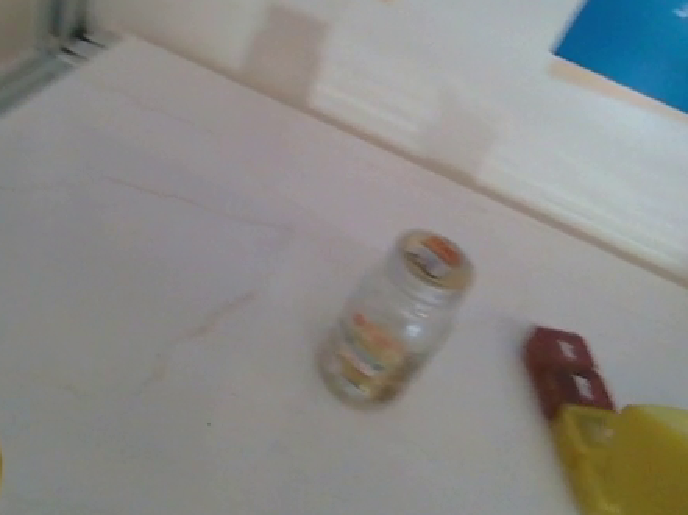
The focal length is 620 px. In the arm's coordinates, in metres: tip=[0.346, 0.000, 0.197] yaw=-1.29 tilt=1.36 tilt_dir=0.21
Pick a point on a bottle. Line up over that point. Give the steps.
Bottle: pixel (393, 323)
Where the gripper would land: below the image
Gap right in the image ≈ 0.088 m
Gap up in the image ≈ 0.141 m
Image right, in the arm's axes = (cos(yaw), sin(yaw)) = (cos(-1.29), sin(-1.29)) = (0.277, -0.961)
Image up, in the arm's axes = (-sin(yaw), cos(yaw)) = (0.961, 0.277)
Move = gap right × image right + gap up × image up = 0.088 × (0.277, -0.961) + 0.141 × (0.961, 0.277) = (0.160, -0.046) m
New position = tip + move = (0.346, 0.000) + (0.160, -0.046) = (0.506, -0.046) m
Distance to move = √(0.160² + (-0.046)²) = 0.166 m
Lined up before moving (within 0.02 m)? 0.166 ≥ 0.02, so no
